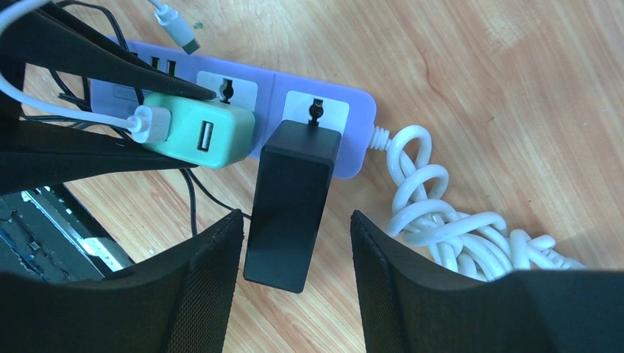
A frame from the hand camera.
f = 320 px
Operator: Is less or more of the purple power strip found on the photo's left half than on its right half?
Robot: More
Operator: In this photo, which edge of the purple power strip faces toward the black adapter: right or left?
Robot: Right
